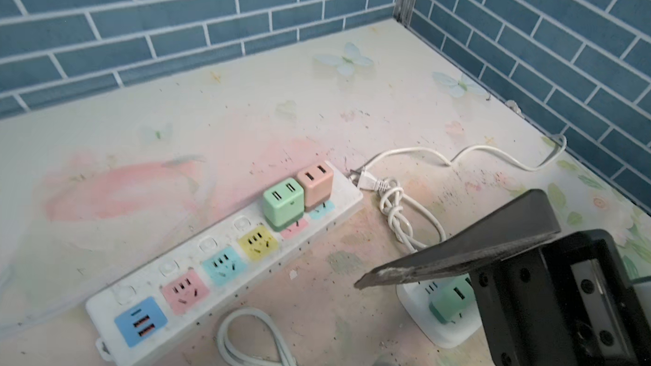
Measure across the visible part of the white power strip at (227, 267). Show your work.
Actual size ≈ 8.2 cm
Edge pixels: (205, 230), (243, 293)
Size in pixels = √((243 − 205)² + (293 − 230)²) = 74 px
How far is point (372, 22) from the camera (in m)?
0.760
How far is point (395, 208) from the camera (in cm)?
41.7
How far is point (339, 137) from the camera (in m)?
0.505
